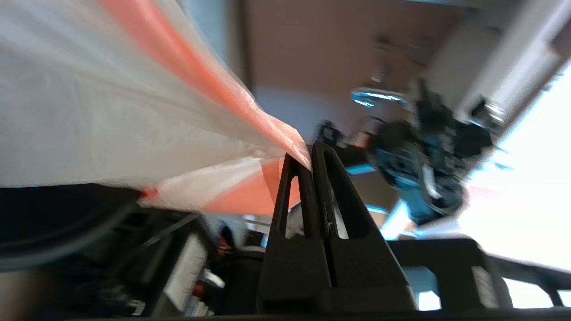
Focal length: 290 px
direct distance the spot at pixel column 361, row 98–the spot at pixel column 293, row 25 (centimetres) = 40
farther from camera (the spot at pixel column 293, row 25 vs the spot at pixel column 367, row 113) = spot at pixel column 367, row 113
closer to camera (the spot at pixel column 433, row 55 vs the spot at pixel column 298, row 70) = spot at pixel column 433, row 55
